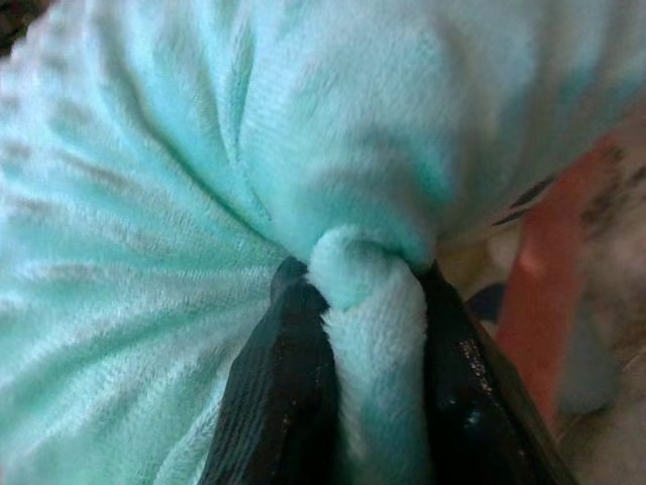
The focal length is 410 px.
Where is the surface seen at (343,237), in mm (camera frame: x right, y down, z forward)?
(3, 0, 65)

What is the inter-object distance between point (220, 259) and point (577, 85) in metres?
0.089

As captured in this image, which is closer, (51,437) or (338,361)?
(338,361)

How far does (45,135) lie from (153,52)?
0.044 metres

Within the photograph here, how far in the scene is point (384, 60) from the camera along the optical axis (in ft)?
0.229

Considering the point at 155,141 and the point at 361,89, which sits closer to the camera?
the point at 361,89

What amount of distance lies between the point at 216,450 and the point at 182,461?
3.3cm

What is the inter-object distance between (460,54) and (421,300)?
43 mm

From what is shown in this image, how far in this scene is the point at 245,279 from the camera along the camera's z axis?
10.2cm

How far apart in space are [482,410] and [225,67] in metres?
0.082

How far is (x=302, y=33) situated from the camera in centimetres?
7.6

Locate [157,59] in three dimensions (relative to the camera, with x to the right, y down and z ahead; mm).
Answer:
(-42, -45, 104)

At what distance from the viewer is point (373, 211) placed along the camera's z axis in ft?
0.215

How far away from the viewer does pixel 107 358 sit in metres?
0.094

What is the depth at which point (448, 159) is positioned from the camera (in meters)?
0.071

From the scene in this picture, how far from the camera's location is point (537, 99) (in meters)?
0.080

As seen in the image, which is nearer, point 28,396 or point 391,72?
point 391,72

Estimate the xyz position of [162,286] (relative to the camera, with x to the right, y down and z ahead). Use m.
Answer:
(-0.039, 0.012, 0.100)

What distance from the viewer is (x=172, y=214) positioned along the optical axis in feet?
0.343

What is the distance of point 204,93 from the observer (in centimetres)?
9.6

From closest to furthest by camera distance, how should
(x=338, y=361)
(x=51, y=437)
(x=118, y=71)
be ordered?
(x=338, y=361), (x=51, y=437), (x=118, y=71)

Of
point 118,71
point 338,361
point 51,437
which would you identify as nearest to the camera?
point 338,361
